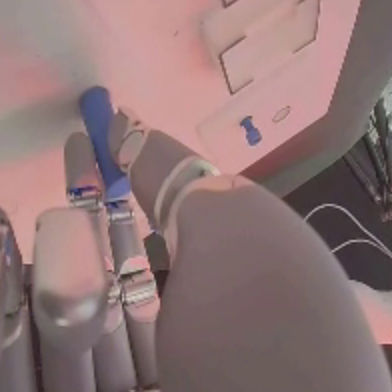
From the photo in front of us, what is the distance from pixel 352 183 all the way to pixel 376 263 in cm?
22.5

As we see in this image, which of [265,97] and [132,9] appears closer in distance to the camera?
[132,9]

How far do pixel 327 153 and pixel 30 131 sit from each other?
0.586 meters

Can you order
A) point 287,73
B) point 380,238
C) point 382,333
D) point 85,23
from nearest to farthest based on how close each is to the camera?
point 85,23
point 287,73
point 382,333
point 380,238

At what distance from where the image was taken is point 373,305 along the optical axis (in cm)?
38.8

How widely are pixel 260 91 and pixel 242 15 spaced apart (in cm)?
9.5

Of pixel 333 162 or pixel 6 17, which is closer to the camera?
pixel 6 17

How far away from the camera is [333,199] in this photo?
748 millimetres

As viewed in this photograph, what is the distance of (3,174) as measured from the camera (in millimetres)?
152

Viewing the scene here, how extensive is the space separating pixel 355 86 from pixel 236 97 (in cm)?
23.4

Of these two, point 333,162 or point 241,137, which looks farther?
point 333,162

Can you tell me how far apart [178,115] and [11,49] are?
125 mm

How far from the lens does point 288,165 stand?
1.612 ft

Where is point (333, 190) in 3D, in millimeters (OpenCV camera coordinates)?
(406, -17, 748)

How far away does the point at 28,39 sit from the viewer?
0.323ft

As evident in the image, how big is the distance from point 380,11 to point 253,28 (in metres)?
0.180

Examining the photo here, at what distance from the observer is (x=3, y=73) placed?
102 mm

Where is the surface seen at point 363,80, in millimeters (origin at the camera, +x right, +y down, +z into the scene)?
(235, -134, 333)

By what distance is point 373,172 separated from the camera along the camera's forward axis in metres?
0.717

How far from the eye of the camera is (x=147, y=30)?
0.426ft

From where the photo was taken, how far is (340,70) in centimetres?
27.3

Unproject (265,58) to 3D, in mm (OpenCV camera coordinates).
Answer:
(43, -69, 160)

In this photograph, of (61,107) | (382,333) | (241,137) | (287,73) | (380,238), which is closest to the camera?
(61,107)
